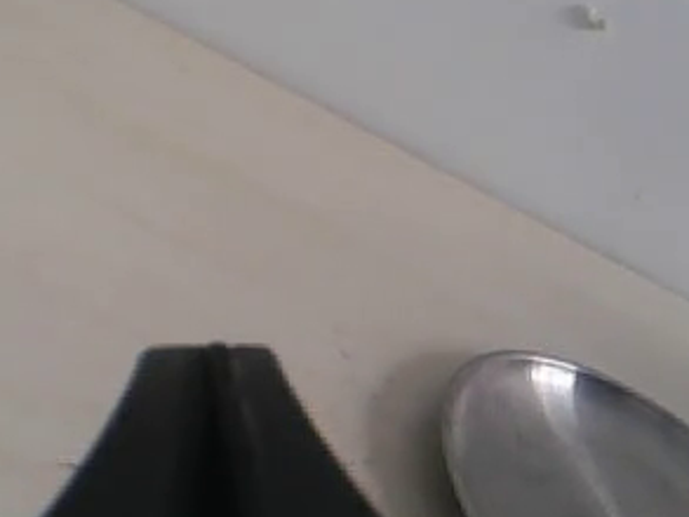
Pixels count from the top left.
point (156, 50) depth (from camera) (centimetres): 64
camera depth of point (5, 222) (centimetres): 46
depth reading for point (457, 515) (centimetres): 47
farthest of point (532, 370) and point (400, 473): point (532, 370)
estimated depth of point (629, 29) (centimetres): 66
